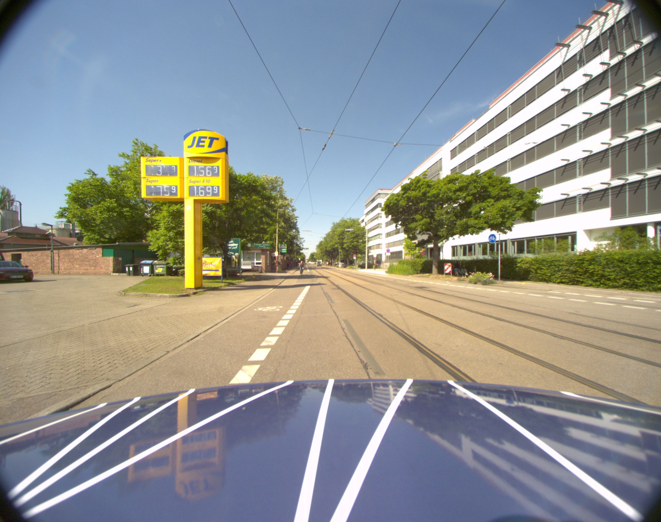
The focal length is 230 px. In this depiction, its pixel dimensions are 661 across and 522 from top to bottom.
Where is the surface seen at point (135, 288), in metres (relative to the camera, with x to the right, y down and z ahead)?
(-10.44, 1.34, 12.35)

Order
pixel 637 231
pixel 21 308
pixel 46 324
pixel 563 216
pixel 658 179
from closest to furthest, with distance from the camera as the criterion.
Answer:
pixel 46 324
pixel 21 308
pixel 658 179
pixel 637 231
pixel 563 216

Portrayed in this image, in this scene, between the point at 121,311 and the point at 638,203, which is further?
the point at 638,203

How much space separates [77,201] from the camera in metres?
26.1

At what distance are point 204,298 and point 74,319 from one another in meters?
4.15

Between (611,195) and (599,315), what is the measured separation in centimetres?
1883

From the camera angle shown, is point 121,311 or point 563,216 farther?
point 563,216

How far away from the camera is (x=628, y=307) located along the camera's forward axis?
8.11m

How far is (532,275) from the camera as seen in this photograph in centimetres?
1593

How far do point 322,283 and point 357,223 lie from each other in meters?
46.3

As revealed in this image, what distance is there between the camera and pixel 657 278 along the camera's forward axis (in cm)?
1017

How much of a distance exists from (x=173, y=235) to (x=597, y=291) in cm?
2446

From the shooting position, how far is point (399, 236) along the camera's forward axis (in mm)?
58697

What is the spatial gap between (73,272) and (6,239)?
17.0m

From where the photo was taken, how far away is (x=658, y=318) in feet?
21.4

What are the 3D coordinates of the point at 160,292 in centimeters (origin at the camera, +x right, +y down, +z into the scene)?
(-817, 139, 1108)

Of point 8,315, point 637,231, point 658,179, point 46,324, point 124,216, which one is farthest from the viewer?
point 124,216

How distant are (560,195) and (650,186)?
578 centimetres

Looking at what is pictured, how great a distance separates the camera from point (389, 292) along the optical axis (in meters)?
12.5

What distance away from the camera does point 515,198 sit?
15602 millimetres

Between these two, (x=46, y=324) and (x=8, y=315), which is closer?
(x=46, y=324)

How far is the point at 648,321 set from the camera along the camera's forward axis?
20.1 ft

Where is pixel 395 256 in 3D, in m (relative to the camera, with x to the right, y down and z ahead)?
(16.92, -2.04, 61.63)
